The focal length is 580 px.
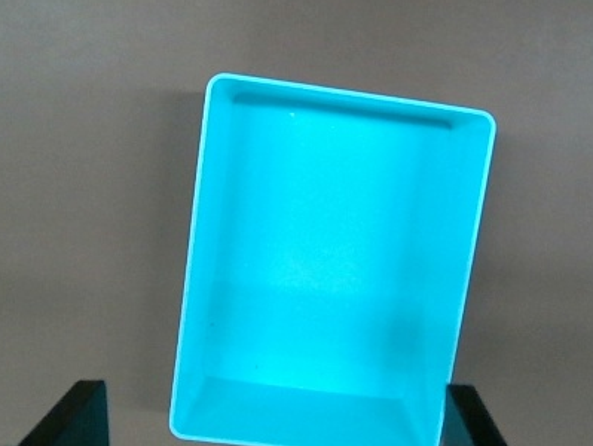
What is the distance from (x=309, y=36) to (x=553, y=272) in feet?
1.129

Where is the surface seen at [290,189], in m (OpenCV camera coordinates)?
(-0.005, -0.034, 0.575)

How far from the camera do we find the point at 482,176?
0.482 m

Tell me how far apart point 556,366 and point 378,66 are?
363 mm

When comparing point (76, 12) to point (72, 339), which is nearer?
point (76, 12)

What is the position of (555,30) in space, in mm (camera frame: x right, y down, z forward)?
(254, -189, 542)

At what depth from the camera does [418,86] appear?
0.554 m

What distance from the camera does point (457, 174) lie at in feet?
1.737

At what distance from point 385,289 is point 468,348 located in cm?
10.9

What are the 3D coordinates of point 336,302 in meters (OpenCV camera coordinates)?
(0.042, 0.080, 0.594)

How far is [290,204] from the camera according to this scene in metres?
0.577

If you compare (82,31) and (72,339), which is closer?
(82,31)

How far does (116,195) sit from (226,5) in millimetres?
216

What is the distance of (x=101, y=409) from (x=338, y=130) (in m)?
0.445

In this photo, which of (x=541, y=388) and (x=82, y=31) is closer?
(x=82, y=31)

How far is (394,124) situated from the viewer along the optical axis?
56.2 cm

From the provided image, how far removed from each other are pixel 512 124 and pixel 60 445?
52.7 cm

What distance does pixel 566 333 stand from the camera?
59.5 cm

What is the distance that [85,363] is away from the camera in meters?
0.610

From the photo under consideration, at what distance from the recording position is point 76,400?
14.0 centimetres

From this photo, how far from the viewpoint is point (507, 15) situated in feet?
1.773
